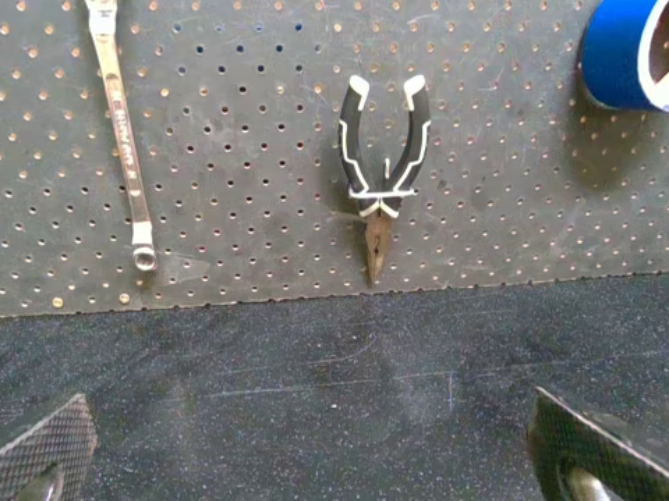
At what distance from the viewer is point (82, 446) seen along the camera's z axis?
3.48 inches

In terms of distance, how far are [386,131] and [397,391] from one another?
183 mm

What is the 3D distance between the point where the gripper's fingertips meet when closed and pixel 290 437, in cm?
18.7

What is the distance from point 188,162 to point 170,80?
2.20 inches

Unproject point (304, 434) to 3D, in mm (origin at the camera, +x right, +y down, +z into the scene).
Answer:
(-18, 110, 267)

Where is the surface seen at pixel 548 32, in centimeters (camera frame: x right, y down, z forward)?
(14.9, -15.2, 32.7)

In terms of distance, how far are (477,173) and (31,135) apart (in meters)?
0.32

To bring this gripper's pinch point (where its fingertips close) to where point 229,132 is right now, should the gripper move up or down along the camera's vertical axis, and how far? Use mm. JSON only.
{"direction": "up", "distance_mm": 118}

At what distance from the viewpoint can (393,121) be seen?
0.33 m

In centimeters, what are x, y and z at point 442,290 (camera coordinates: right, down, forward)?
(9.4, 3.5, 40.4)

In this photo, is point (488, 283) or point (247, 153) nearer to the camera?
point (247, 153)

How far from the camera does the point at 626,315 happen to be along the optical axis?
0.39 m

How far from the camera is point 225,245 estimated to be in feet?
1.14

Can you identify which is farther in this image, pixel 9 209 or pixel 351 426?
pixel 9 209

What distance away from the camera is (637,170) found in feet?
1.28

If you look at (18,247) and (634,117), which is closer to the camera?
(18,247)

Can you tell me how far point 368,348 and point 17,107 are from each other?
29.0cm

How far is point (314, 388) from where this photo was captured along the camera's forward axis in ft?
0.98

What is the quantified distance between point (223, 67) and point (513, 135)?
0.724 ft

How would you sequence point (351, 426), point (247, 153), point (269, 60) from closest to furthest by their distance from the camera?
point (351, 426) → point (269, 60) → point (247, 153)

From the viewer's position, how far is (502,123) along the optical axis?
0.35 meters

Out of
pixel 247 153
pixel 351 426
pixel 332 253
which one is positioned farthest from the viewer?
pixel 332 253

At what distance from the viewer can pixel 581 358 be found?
33.9cm

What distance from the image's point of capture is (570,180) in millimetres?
382

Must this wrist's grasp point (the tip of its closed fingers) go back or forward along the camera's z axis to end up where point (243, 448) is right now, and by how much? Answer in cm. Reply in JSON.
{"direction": "forward", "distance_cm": 16.1}

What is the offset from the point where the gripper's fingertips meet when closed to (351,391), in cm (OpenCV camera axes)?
(1.9, 5.7, 20.3)

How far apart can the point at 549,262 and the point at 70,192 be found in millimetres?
397
